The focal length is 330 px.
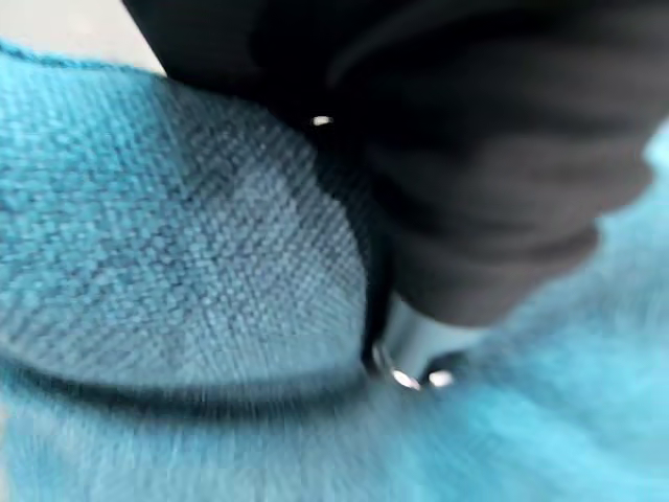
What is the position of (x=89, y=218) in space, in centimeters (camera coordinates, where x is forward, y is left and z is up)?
(7.0, 5.4, 1.1)

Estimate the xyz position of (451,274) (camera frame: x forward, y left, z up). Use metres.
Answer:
(0.069, -0.023, -0.001)

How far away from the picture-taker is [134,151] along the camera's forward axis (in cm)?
7.2

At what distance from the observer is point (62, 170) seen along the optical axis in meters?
0.068

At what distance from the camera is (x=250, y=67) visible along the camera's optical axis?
7.1cm

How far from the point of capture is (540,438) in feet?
0.323

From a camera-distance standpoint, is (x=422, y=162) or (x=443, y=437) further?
(x=443, y=437)

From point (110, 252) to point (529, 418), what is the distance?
0.120 meters

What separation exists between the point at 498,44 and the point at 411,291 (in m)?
0.047

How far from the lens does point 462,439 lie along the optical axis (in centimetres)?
9.6

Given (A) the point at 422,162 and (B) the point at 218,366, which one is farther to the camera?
(B) the point at 218,366

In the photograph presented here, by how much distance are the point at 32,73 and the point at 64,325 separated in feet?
0.173

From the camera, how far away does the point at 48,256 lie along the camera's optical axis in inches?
2.67

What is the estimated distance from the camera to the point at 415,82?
53 mm

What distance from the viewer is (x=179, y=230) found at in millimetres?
75

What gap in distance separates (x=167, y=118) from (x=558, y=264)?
0.290 ft

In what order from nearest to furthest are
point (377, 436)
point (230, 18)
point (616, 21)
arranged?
point (616, 21) → point (230, 18) → point (377, 436)

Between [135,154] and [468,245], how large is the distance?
0.240ft

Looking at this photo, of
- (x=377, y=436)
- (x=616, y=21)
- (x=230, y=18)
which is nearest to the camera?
(x=616, y=21)

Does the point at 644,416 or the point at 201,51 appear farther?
the point at 644,416

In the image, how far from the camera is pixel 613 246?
0.108 m

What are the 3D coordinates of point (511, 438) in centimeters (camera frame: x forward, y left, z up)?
(9.7, -5.0, -5.0)
